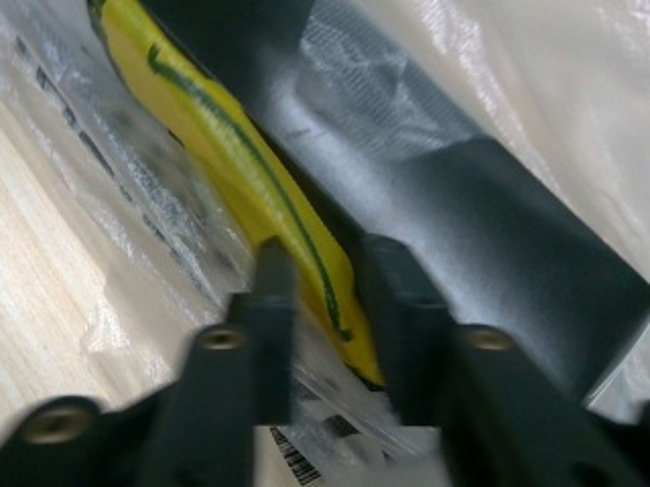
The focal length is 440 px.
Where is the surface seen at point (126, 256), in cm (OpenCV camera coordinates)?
(-7.0, 0.5, 15.1)

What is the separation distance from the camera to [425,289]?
0.260ft

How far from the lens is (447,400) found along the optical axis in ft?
0.234

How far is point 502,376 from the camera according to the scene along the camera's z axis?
6.3cm

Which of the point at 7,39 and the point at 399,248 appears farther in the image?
the point at 7,39

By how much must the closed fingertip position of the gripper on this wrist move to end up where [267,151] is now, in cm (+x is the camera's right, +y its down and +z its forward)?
(-1.4, -2.8, -1.2)

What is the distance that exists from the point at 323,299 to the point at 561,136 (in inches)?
6.00

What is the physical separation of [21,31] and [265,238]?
0.485ft

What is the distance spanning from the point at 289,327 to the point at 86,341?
0.100m

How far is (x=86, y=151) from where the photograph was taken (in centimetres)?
15.9

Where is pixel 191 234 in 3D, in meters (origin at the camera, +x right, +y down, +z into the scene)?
(-0.046, -0.003, 0.149)

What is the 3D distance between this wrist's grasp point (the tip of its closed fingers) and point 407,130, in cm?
4.1

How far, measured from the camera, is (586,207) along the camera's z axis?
18.9 cm

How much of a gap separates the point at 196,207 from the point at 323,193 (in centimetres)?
6.3

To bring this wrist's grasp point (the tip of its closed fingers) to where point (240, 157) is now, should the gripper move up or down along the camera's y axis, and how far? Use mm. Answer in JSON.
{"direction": "up", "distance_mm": 26}

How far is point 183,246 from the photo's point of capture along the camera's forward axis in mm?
152

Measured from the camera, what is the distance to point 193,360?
0.207 ft

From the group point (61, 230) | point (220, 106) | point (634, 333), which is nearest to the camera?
point (220, 106)

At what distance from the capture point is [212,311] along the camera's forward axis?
14.9 cm

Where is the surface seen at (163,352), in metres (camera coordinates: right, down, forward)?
(-0.054, 0.037, 0.145)

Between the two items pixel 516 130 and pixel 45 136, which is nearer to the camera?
pixel 45 136

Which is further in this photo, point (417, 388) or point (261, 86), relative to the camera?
point (261, 86)

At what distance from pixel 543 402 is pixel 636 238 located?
165 mm

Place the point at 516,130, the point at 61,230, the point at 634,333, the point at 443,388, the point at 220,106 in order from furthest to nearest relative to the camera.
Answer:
the point at 516,130 → the point at 61,230 → the point at 634,333 → the point at 220,106 → the point at 443,388

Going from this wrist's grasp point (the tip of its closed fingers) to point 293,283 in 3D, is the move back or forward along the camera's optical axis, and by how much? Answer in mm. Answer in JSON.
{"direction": "back", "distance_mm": 29}

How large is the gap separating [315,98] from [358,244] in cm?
4.0

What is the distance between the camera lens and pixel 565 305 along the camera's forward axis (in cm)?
12.0
